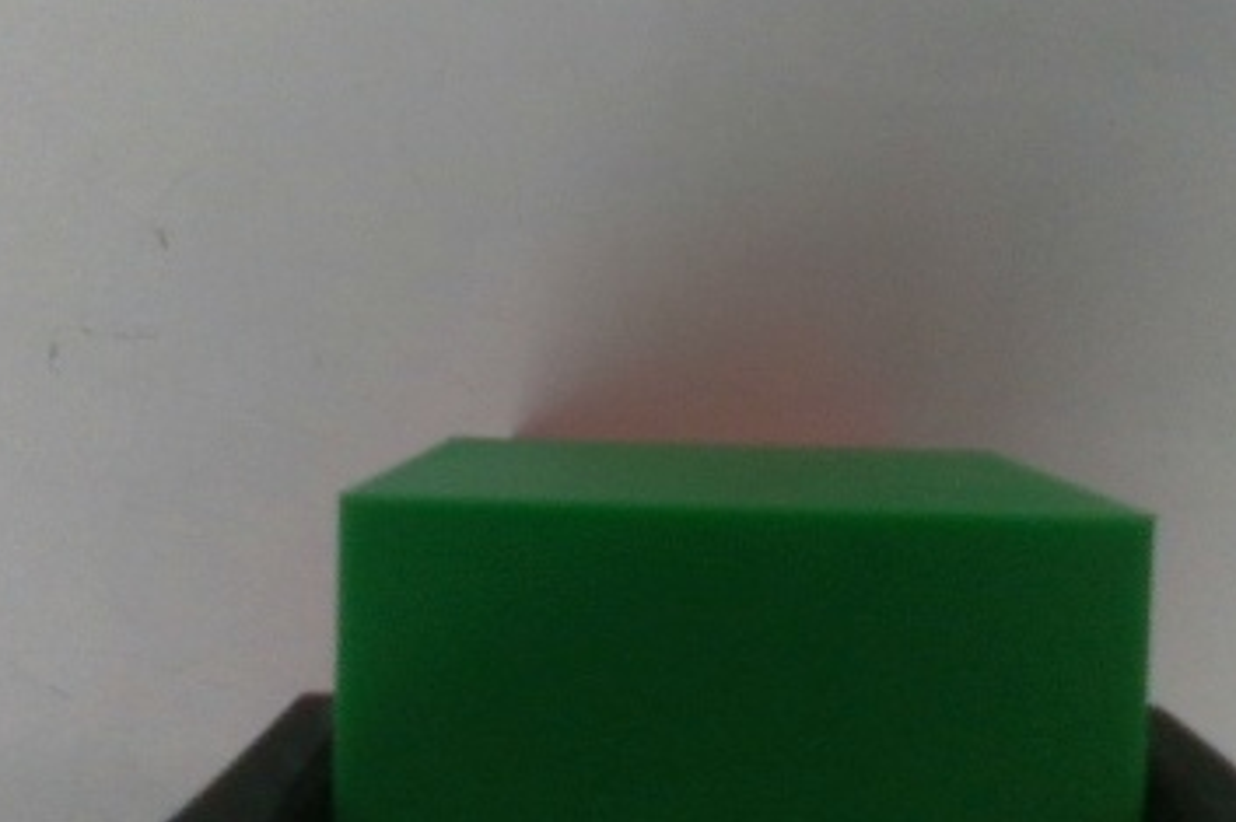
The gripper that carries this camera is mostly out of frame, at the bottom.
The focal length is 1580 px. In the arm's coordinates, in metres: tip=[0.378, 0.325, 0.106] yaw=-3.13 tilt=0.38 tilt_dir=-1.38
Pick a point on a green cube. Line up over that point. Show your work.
Green cube: at (744, 673)
Where the gripper would land: (718, 813)
Error right in the picture ≈ 0.001 m
Error up in the picture ≈ 0.013 m
Picture right, in the arm's axes = (cos(yaw), sin(yaw)) = (cos(-3.13), sin(-3.13)) = (-1.000, -0.012)
Picture up, in the arm's axes = (-sin(yaw), cos(yaw)) = (0.012, -1.000)
Move = error right × picture right + error up × picture up = 0.001 × (-1.000, -0.012) + 0.013 × (0.012, -1.000) = (-0.001, -0.013) m
Goal = tip + move = (0.378, 0.325) + (-0.001, -0.013) = (0.377, 0.312) m
Distance to move = √((-0.001)² + (-0.013)²) = 0.013 m
Lined up before the move (within 0.02 m)? 0.013 < 0.02, so yes
